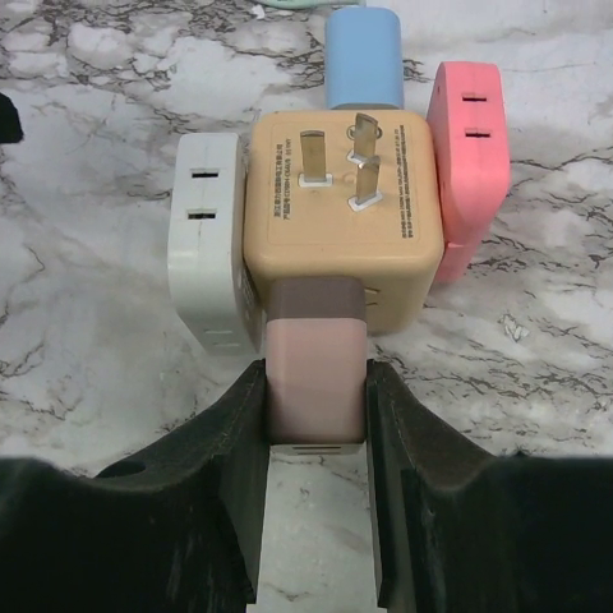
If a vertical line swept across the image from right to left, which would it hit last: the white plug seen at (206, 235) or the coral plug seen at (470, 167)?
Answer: The white plug
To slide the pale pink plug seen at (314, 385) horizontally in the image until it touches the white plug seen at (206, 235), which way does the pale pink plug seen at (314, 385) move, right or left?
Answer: Left
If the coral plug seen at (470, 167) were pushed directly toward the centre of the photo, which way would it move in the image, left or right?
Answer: Left
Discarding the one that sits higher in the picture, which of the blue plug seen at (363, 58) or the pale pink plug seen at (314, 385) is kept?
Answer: The pale pink plug
